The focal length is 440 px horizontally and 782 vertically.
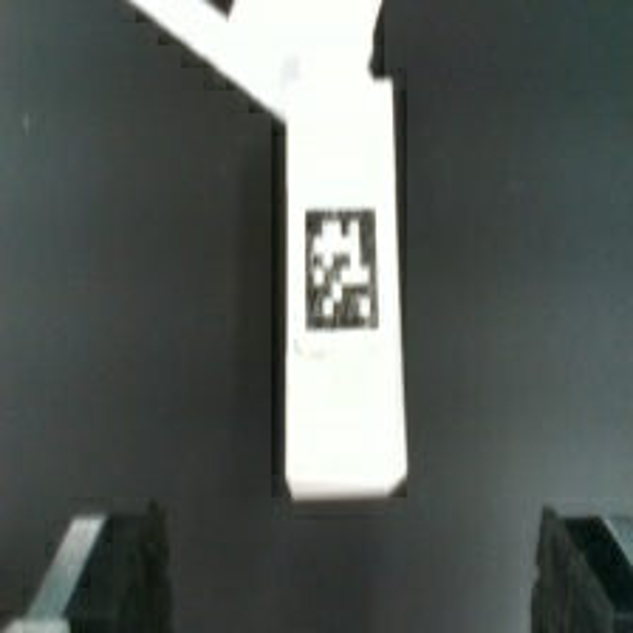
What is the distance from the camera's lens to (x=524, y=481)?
0.14m

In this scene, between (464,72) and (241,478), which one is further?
(464,72)

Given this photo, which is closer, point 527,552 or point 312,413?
point 312,413

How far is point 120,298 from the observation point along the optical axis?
151 mm

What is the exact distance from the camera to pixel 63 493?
13.9cm

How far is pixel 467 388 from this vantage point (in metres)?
0.15

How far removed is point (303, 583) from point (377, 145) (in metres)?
0.08

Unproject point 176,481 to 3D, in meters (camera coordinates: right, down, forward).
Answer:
(-0.045, 0.030, 0.140)

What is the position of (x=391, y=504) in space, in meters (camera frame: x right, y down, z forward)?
(0.022, 0.034, 0.140)

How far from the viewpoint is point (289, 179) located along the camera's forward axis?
0.12m

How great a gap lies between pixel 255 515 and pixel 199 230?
0.192 ft

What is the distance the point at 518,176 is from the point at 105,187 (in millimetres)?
147

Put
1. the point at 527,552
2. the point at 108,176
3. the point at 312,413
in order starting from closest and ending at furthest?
1. the point at 312,413
2. the point at 527,552
3. the point at 108,176

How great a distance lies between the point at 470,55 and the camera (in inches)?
6.65

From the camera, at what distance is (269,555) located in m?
0.14

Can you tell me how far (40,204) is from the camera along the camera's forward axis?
6.16 inches

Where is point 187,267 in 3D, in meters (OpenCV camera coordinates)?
(-0.046, -0.009, 0.153)

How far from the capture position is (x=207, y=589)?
0.14m

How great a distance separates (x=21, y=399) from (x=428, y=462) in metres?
0.13

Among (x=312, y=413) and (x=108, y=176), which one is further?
(x=108, y=176)

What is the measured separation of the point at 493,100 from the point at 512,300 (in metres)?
0.04

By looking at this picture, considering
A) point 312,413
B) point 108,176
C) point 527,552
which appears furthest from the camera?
point 108,176

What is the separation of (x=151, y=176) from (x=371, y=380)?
0.09 metres
